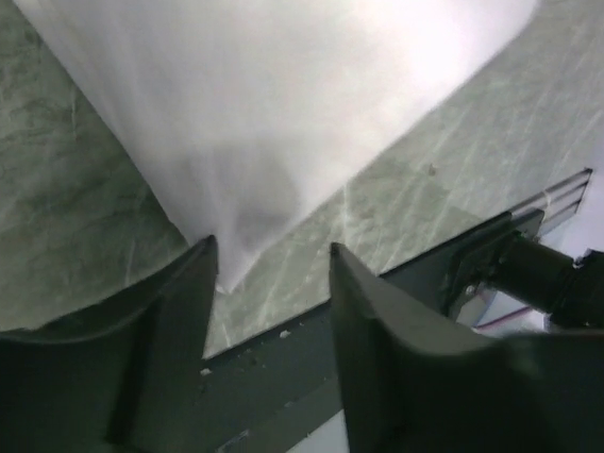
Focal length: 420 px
Tell the distance of the fingers tips to the white cloth at (x=253, y=70).
About 70 millimeters
